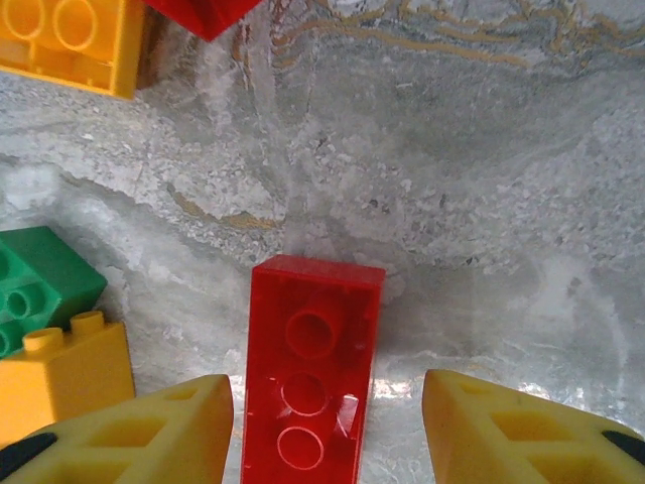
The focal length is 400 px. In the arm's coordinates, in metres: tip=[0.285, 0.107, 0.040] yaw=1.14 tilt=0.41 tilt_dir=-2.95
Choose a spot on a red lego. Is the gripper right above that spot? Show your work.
Red lego: pixel (314, 308)
Going straight down, the gripper lands at: (334, 380)
Gap right in the picture ~ -0.004 m
Gap up in the picture ~ 0.020 m
Picture right, in the arm's axes = (cos(yaw), sin(yaw)) = (cos(1.14), sin(1.14)) = (0.418, 0.909)
Picture up, in the arm's axes = (-sin(yaw), cos(yaw)) = (-0.909, 0.418)
Move = gap right * picture right + gap up * picture up = -0.004 * (0.418, 0.909) + 0.020 * (-0.909, 0.418) = (-0.020, 0.005) m
New position = tip + move = (0.285, 0.107) + (-0.020, 0.005) = (0.265, 0.112) m
Distance to move = sqrt((-0.020)**2 + 0.005**2) = 0.021 m
Lined up (within 0.02 m)? 0.021 >= 0.02, so no
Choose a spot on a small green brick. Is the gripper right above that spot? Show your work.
Small green brick: pixel (47, 282)
Going straight down, the gripper lands at: (334, 380)
Gap right in the picture ~ -0.088 m
Gap up in the picture ~ 0.022 m
Picture right, in the arm's axes = (cos(yaw), sin(yaw)) = (cos(1.14), sin(1.14)) = (0.418, 0.909)
Picture up, in the arm's axes = (-sin(yaw), cos(yaw)) = (-0.909, 0.418)
Move = gap right * picture right + gap up * picture up = -0.088 * (0.418, 0.909) + 0.022 * (-0.909, 0.418) = (-0.057, -0.071) m
New position = tip + move = (0.285, 0.107) + (-0.057, -0.071) = (0.228, 0.036) m
Distance to move = sqrt((-0.057)**2 + (-0.071)**2) = 0.091 m
Lined up (within 0.02 m)? 0.091 >= 0.02, so no
